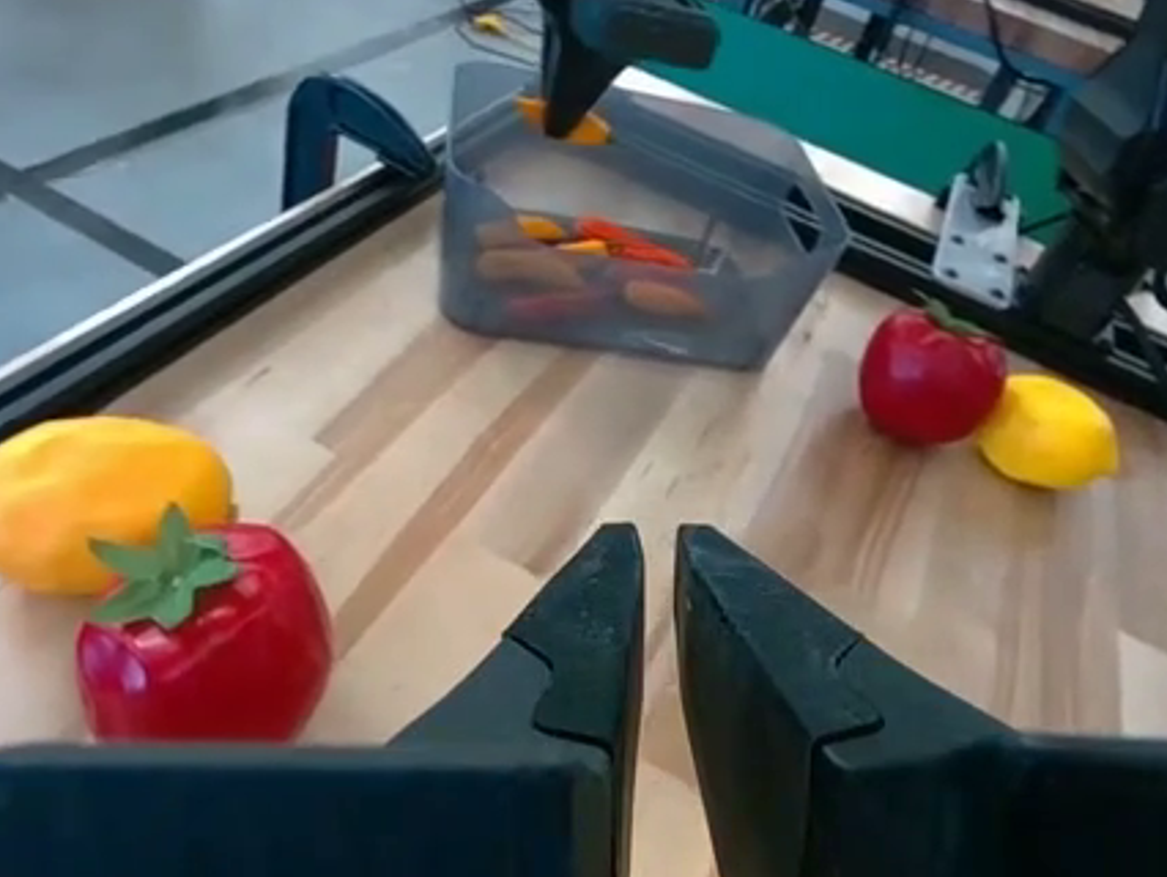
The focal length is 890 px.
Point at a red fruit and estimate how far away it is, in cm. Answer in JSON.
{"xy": [204, 639], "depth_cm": 21.9}
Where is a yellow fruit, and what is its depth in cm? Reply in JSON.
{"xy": [80, 480], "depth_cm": 25.4}
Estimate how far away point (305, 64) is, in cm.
256.3
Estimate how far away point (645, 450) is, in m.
0.401
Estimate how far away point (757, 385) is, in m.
0.457
